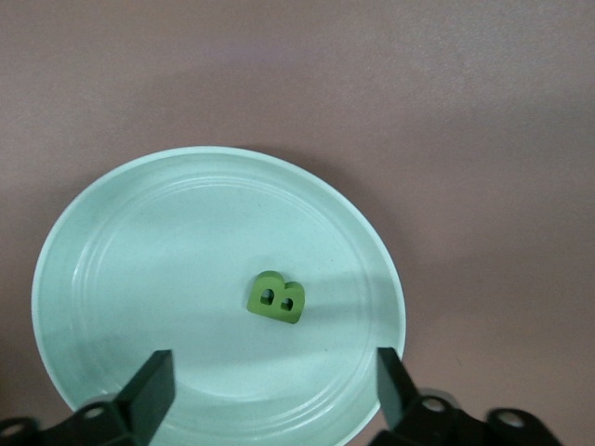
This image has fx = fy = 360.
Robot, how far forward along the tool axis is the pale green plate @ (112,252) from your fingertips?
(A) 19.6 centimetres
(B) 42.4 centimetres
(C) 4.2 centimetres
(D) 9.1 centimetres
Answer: C
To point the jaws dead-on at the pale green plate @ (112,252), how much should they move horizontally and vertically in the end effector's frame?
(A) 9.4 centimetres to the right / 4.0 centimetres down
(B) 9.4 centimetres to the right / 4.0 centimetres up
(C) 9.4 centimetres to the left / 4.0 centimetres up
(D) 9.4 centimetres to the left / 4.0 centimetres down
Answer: C
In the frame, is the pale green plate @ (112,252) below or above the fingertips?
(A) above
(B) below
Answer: A
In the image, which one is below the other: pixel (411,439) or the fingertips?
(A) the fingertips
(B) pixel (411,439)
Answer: B
